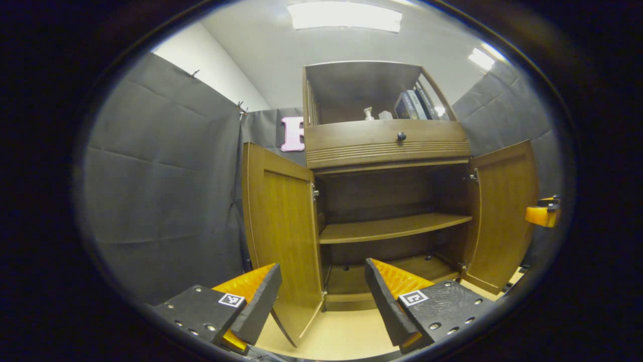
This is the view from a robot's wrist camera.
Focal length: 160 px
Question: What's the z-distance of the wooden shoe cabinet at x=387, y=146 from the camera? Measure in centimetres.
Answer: 44.5 cm from the camera.

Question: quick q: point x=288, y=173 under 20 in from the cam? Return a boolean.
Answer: True

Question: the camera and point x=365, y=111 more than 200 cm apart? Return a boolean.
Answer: False

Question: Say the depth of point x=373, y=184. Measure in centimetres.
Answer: Looks like 75.2 cm.

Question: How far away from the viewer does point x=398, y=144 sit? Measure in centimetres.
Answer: Maybe 44.1 cm.

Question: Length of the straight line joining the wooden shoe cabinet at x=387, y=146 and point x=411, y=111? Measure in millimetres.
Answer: Around 396 mm.

